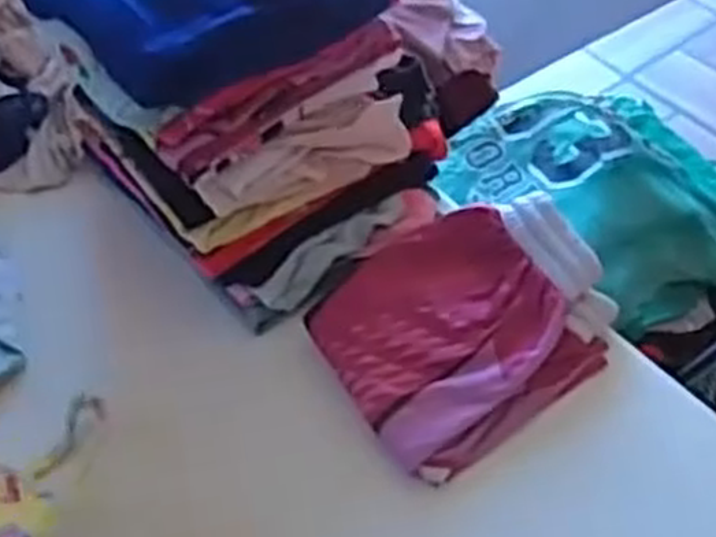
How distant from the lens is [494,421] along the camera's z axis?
29.15 inches

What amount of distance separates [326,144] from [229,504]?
0.928 feet

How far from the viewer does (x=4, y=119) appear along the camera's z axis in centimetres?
106.1

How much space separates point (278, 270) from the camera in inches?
33.61

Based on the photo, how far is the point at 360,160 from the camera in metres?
0.845

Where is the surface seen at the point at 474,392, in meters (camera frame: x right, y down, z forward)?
(0.084, 0.089, 0.743)

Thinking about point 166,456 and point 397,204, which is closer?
point 166,456

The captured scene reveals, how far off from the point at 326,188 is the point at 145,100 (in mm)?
157

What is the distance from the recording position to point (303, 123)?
32.15 inches

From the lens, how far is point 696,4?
2.245 m

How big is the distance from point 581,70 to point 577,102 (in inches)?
35.20

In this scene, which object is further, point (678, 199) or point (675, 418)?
point (678, 199)

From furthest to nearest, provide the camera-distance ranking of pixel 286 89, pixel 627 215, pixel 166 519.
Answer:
pixel 627 215, pixel 286 89, pixel 166 519

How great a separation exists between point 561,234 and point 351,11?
227 millimetres

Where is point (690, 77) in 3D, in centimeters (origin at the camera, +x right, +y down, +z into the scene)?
(69.2, -40.0, 210.6)

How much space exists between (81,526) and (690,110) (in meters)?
1.645

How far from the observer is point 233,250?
83.3 centimetres

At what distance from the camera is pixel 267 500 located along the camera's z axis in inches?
28.63

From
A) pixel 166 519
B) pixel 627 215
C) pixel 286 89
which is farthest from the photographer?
pixel 627 215

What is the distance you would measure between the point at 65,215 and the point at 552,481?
0.533 metres

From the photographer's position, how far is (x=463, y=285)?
78.5cm

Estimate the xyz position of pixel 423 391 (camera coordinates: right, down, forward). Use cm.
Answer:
(4.8, 8.8, 74.3)
